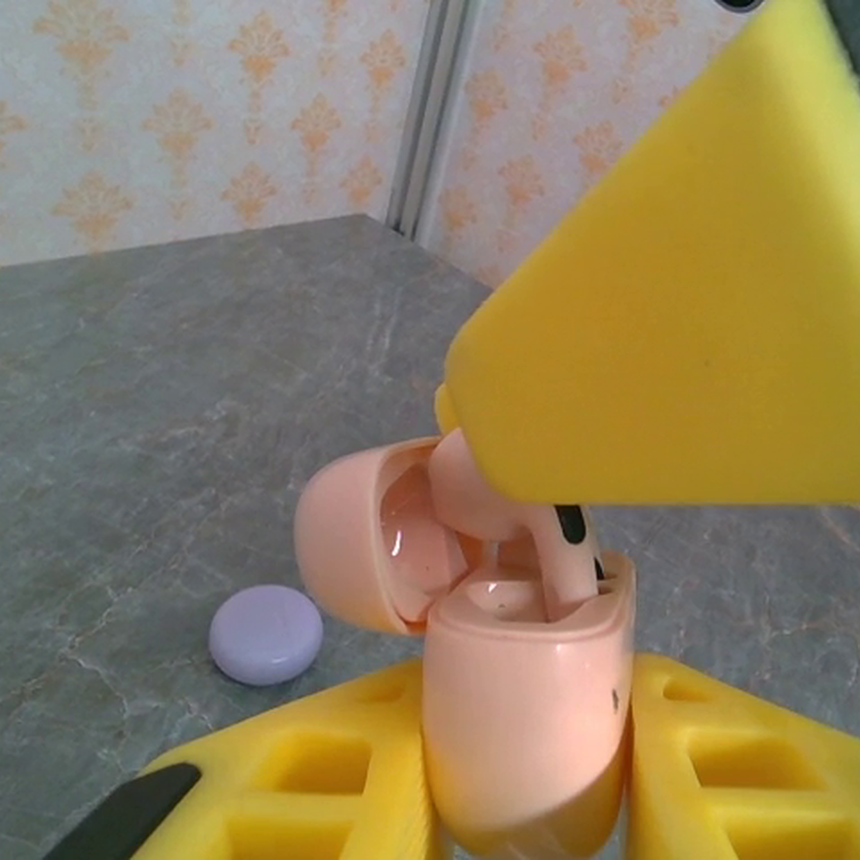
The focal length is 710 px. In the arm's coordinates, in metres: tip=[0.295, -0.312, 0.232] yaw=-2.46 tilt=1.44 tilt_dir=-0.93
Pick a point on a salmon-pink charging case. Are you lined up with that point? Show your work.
Salmon-pink charging case: pixel (525, 697)
Where the gripper would land if lowered straight down: (532, 692)
Gap right in the picture ≈ -0.008 m
Gap up in the picture ≈ -0.019 m
Picture right, in the arm's axes = (cos(yaw), sin(yaw)) = (cos(-2.46), sin(-2.46)) = (-0.777, -0.630)
Picture up, in the arm's axes = (-sin(yaw), cos(yaw)) = (0.630, -0.777)
Move = gap right × picture right + gap up × picture up = -0.008 × (-0.777, -0.630) + (-0.019) × (0.630, -0.777) = (-0.006, 0.020) m
Goal = tip + move = (0.295, -0.312) + (-0.006, 0.020) = (0.289, -0.292) m
Length of the move = √((-0.006)² + 0.020²) = 0.021 m
Lined up (within 0.02 m)? 0.021 ≥ 0.02, so no
